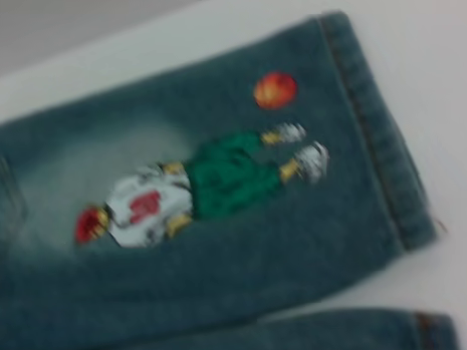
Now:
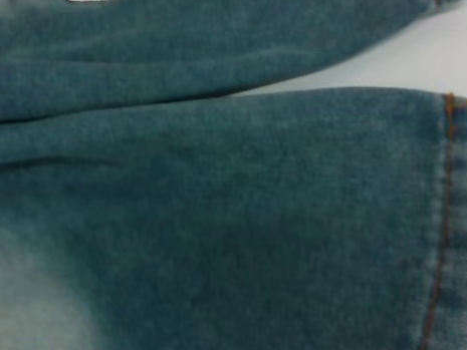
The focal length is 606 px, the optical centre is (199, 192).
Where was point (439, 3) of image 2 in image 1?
[407, 249]
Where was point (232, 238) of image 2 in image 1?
out of view
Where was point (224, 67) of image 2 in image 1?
[243, 302]
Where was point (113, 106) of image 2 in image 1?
[156, 338]
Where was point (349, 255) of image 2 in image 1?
out of view
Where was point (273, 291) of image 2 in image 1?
out of view
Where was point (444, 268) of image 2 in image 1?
out of view
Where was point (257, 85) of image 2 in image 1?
[271, 316]
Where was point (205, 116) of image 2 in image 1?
[229, 345]
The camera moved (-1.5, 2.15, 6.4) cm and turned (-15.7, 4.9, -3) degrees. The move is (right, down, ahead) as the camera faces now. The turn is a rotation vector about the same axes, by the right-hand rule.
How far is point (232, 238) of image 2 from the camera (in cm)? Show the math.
In image 1: out of view, so can't triangulate
Depth ≈ 22.6 cm
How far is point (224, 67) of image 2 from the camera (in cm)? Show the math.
In image 1: (243, 302)
Lens distortion: small
With the camera's turn undone = (243, 302) rotated by (15.7, -4.9, 3) degrees = (189, 135)
Shift in y = 135 - 67 = 68 px
Pixels from centre = 135 - 192 = -57 px
Depth = (focal length × move down - pixels from centre × move ahead) / shift = (606 × 2.15 - (-57) × 6.4) / 68 = (1302.9 - (-364.8)) / 68 = 1667.7 / 68 = 24.5 cm
